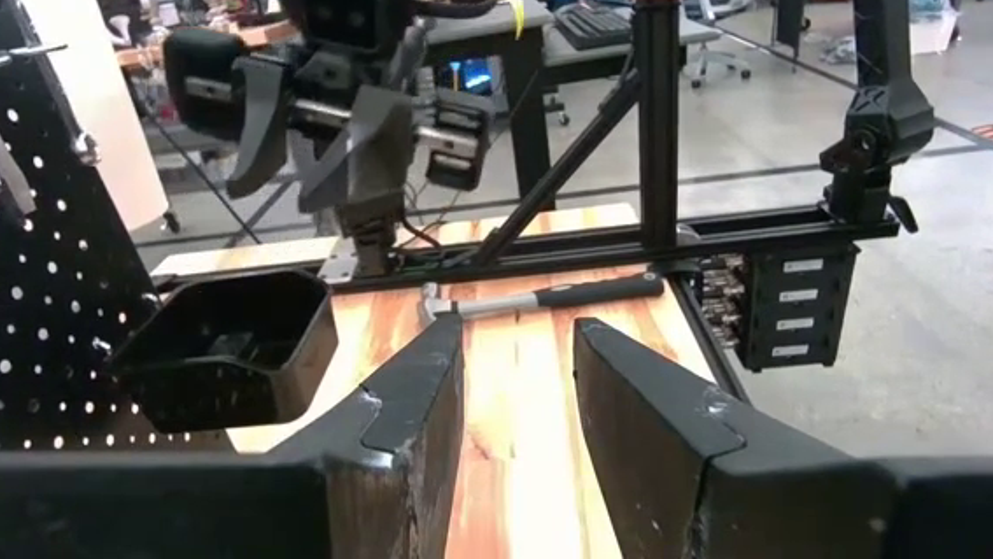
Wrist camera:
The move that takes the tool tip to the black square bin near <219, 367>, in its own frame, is 5.9 inches to the left, 4.4 inches down and 6.8 inches forward.
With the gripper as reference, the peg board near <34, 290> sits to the left.
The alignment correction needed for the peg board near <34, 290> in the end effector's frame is 9.5 inches to the left and 2.5 inches down.
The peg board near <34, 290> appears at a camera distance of 11.6 inches.
